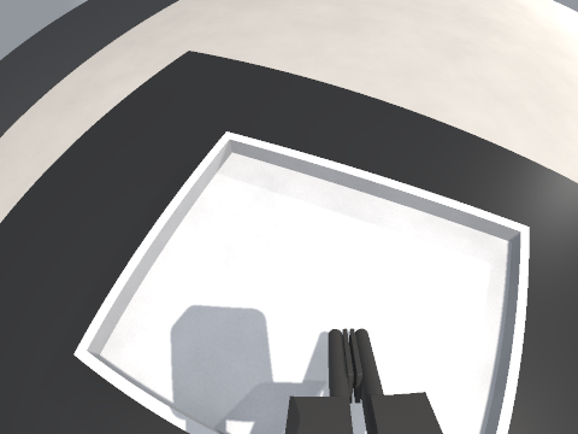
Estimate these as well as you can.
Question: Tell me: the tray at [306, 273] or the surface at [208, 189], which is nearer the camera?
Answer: the tray at [306, 273]

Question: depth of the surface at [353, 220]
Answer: 17.2 centimeters

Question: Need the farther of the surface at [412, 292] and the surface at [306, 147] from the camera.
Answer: the surface at [306, 147]

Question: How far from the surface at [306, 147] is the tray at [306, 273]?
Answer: 8.6 centimeters

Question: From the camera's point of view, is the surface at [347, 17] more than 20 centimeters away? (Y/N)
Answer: Y

